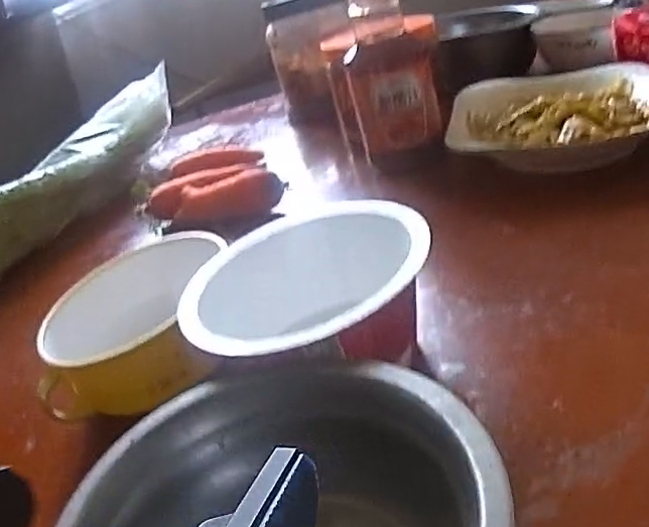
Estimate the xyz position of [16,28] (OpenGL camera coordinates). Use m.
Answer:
(-0.739, 0.522, -1.234)

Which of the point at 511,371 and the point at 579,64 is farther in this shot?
the point at 579,64

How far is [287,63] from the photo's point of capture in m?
0.647

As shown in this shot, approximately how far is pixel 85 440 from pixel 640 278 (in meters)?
0.286

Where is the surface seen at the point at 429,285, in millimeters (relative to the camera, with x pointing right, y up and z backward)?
(54, -11, -315)

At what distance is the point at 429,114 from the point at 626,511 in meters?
0.328

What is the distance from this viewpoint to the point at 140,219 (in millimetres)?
563

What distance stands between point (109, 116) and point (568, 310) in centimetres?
56.0

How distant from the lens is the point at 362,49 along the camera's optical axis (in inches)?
16.85

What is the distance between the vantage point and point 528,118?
431 millimetres

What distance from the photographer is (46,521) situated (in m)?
0.252

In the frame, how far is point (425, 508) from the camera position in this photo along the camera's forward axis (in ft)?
0.589

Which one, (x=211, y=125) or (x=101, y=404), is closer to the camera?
(x=101, y=404)

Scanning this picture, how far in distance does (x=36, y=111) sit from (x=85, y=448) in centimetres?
123.3

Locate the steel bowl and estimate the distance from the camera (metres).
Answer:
(349, 501), 0.202 metres

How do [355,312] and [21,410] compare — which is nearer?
[355,312]

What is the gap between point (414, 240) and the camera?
24.6cm

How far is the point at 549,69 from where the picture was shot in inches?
21.18
